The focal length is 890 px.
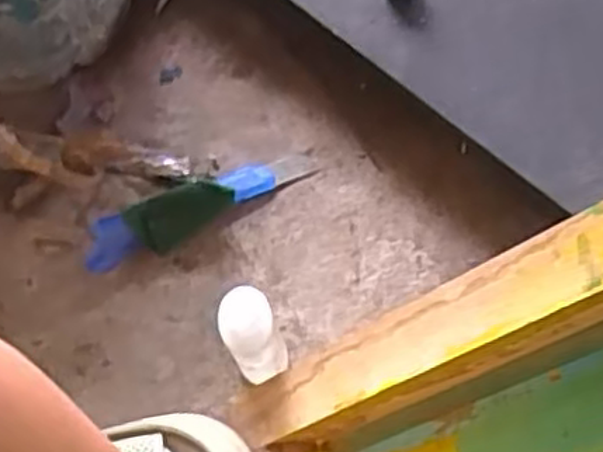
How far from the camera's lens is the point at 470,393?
1.447 feet

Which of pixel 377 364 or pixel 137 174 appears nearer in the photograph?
pixel 377 364

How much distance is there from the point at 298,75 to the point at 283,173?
0.299 feet

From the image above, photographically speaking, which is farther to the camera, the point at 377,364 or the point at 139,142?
the point at 139,142

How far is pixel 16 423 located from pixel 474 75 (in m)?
0.40

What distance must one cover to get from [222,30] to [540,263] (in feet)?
1.27

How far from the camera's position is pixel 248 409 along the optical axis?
51.2cm

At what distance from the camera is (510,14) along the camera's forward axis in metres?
0.60

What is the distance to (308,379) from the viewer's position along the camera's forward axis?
47.7 cm

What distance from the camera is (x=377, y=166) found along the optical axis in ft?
2.01

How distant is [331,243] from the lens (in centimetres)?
59.2

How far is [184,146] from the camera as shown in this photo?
0.63 metres

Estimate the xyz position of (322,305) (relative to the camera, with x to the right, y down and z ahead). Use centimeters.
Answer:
(1.4, 5.1, 57.4)

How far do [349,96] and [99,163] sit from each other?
0.18 metres

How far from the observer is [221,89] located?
658 millimetres

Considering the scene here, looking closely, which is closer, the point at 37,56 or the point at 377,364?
the point at 377,364

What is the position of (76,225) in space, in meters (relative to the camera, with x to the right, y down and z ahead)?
(-0.151, 0.000, 0.610)

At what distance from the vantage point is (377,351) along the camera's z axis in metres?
0.45

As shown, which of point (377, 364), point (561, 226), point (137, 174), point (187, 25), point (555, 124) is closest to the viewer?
point (561, 226)

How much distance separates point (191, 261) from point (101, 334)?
0.07m

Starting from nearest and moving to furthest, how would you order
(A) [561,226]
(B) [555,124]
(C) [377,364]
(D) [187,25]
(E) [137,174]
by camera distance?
(A) [561,226] → (C) [377,364] → (B) [555,124] → (E) [137,174] → (D) [187,25]

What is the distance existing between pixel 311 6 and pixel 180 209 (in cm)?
16.3

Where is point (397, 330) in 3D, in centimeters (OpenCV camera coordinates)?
(4.8, 5.2, 43.8)
